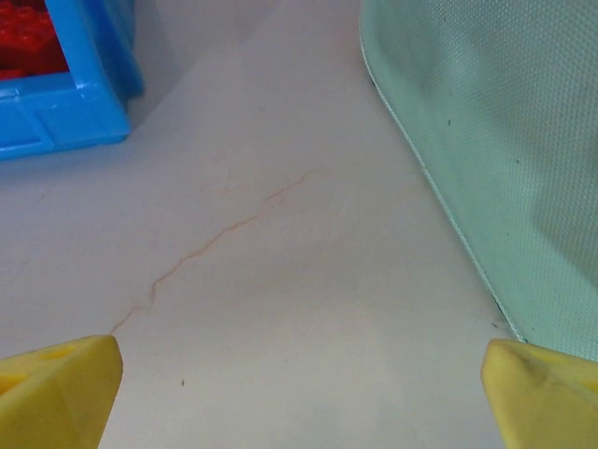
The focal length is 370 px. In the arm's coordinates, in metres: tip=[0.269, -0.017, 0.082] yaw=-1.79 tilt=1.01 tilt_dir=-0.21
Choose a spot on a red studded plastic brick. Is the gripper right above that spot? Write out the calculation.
Red studded plastic brick: pixel (30, 46)
Going straight down, the gripper lands at: (302, 391)
Offset right in the image ≈ -0.151 m
Offset up in the image ≈ 0.167 m
Image right, in the arm's axes = (cos(yaw), sin(yaw)) = (cos(-1.79), sin(-1.79)) = (-0.217, -0.976)
Image up, in the arm's axes = (-sin(yaw), cos(yaw)) = (0.976, -0.217)
Move = offset right × image right + offset up × image up = -0.151 × (-0.217, -0.976) + 0.167 × (0.976, -0.217) = (0.196, 0.111) m
Target = tip + move = (0.269, -0.017) + (0.196, 0.111) = (0.465, 0.094) m
Length of the move = √(0.196² + 0.111²) = 0.225 m
Lined up (within 0.02 m)? 0.225 ≥ 0.02, so no
